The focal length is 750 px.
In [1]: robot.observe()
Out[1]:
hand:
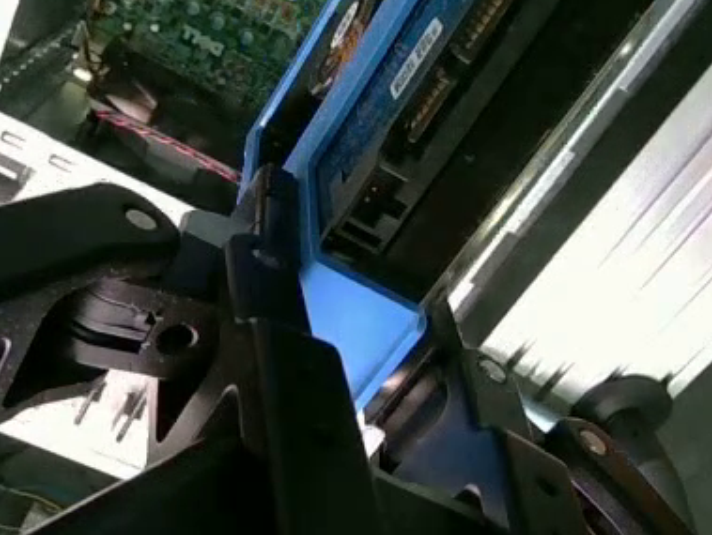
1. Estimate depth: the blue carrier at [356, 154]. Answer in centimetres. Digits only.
14.3
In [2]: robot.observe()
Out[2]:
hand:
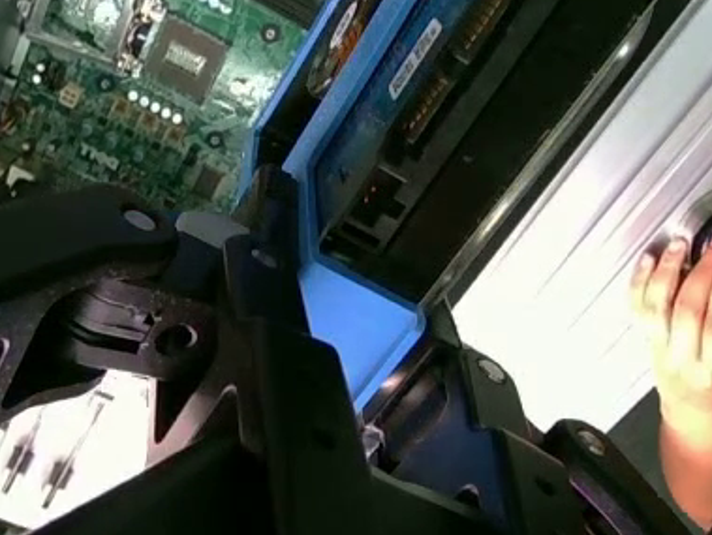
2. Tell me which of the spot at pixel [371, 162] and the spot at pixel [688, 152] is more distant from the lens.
spot at pixel [688, 152]
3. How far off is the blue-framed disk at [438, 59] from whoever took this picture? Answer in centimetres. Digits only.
12.6
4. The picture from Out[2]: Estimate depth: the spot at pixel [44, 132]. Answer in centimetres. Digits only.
46.4
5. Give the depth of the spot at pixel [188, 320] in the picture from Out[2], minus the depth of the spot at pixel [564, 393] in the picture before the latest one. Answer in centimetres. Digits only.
-51.2
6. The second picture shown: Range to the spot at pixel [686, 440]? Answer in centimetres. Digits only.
61.2
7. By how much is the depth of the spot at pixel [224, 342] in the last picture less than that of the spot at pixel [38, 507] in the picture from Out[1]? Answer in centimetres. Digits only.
164.1
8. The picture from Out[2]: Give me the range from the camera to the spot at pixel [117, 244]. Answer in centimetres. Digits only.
9.9
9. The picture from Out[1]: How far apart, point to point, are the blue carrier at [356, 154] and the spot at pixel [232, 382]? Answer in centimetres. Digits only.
6.3
